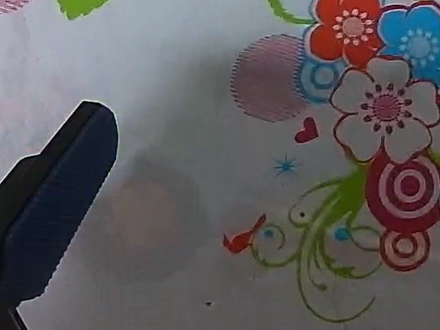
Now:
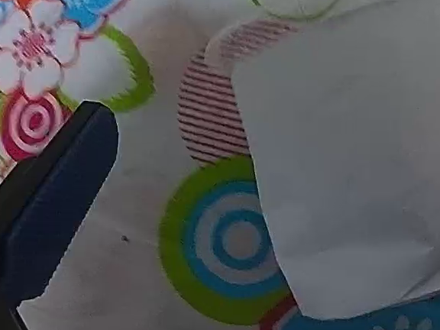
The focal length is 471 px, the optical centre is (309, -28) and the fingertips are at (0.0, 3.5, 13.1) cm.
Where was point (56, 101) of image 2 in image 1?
[431, 162]
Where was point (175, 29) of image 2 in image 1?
out of view
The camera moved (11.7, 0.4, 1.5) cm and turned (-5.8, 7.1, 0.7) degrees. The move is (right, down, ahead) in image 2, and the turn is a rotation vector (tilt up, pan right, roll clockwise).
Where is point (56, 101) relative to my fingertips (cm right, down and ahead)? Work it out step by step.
Match in image 1: (431, 162)
Lens distortion: too large to triangulate
Depth by eye ≈ 15.0 cm
Right of the camera ≈ -9.3 cm
Down from the camera ≈ 4.7 cm
From the fingertips = (right, down, depth) − fingertips = (-9.3, 4.7, 15.0) − (0.0, 3.5, 13.1) = (-9.3, 1.2, 1.9) cm
Would closing now pinch that exact spot? no
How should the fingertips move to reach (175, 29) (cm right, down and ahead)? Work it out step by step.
Match in image 1: out of view, so can't triangulate
Depth by eye ≈ 17.2 cm
Right of the camera ≈ -5.1 cm
Down from the camera ≈ 2.2 cm
From the fingertips = (right, down, depth) − fingertips = (-5.1, 2.2, 17.2) − (0.0, 3.5, 13.1) = (-5.1, -1.3, 4.1) cm
Would closing now pinch that exact spot? no
